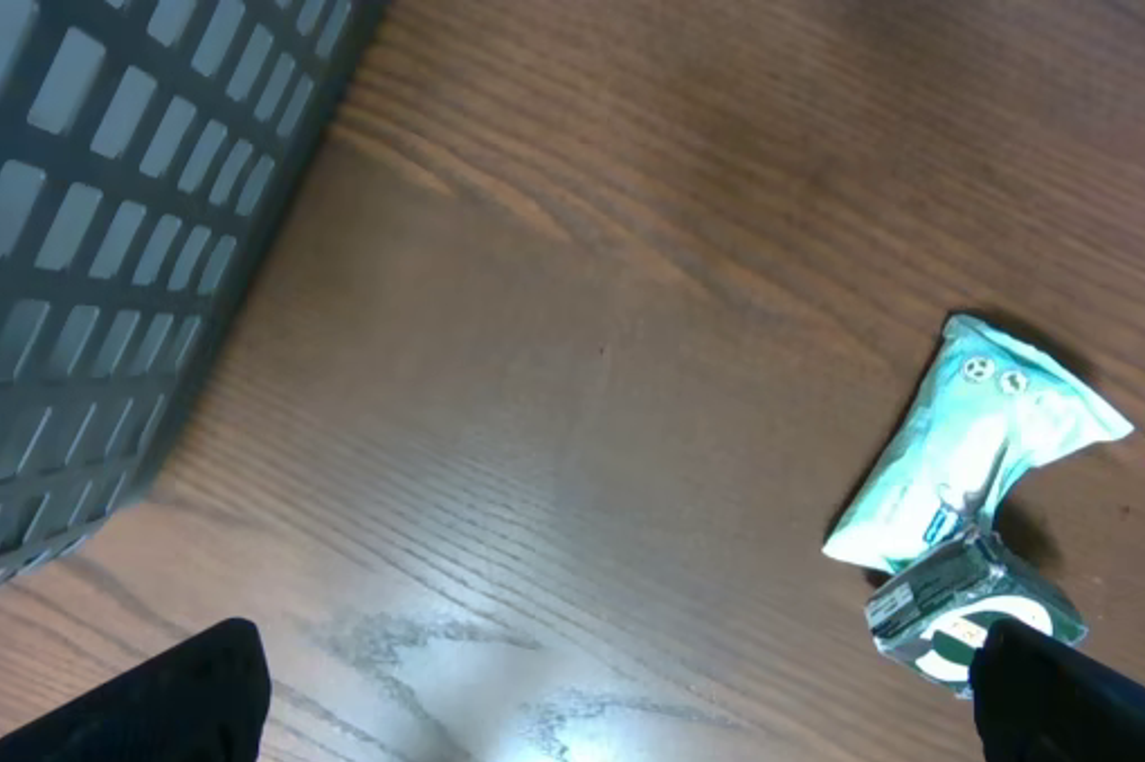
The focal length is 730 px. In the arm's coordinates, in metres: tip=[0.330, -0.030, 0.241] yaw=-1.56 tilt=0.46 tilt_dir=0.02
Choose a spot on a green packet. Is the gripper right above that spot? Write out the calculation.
Green packet: at (970, 585)
Spot straight below the gripper: (609, 481)
Offset right in the picture ≈ 0.144 m
Offset up in the picture ≈ -0.035 m
Picture right, in the arm's axes = (cos(yaw), sin(yaw)) = (cos(-1.56), sin(-1.56)) = (0.011, -1.000)
Picture up, in the arm's axes = (-sin(yaw), cos(yaw)) = (1.000, 0.011)
Move = offset right × picture right + offset up × picture up = 0.144 × (0.011, -1.000) + (-0.035) × (1.000, 0.011) = (-0.033, -0.144) m
New position = tip + move = (0.330, -0.030) + (-0.033, -0.144) = (0.297, -0.174) m
Distance to move = √((-0.033)² + (-0.144)²) = 0.148 m
Lined up (within 0.02 m)? 0.148 ≥ 0.02, so no
